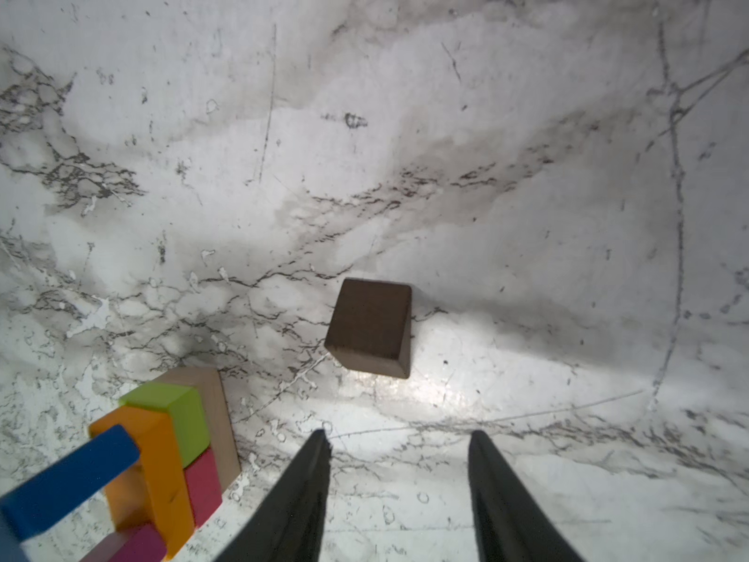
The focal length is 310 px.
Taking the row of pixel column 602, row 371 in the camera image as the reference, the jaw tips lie below it.
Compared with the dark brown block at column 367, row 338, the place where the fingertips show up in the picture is lower.
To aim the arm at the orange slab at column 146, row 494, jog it 4 inches to the left and 2 inches down.
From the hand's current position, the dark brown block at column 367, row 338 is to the left.
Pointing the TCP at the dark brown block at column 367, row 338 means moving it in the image up.
